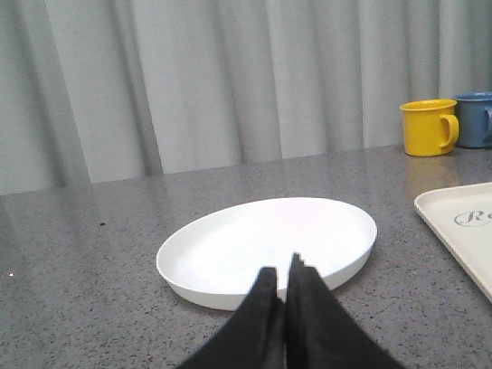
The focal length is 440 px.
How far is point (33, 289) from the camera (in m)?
0.388
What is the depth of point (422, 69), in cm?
69.5
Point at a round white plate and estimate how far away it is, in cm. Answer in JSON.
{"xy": [271, 244], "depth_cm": 41.0}
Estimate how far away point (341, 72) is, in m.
0.692
